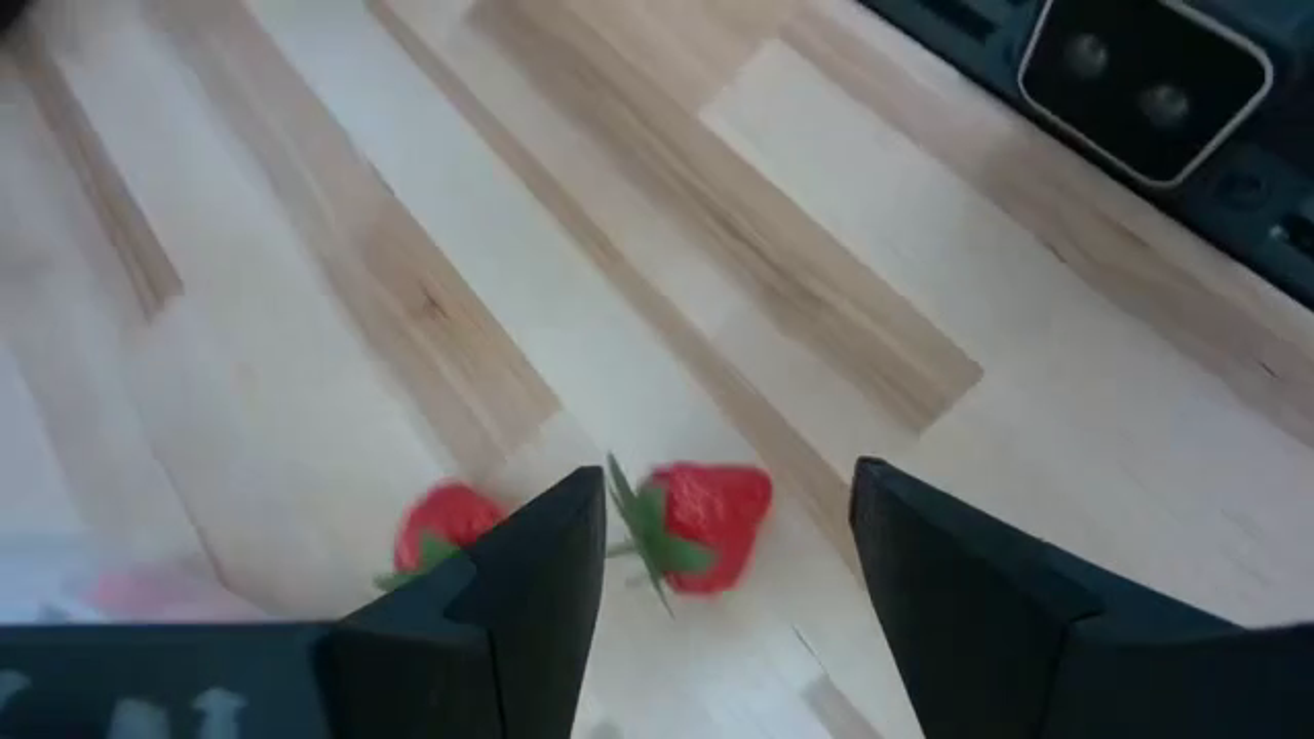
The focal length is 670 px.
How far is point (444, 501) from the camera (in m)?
0.176
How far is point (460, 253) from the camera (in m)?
0.218
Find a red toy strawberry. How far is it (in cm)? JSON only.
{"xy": [694, 512], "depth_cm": 14.6}
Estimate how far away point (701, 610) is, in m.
0.171
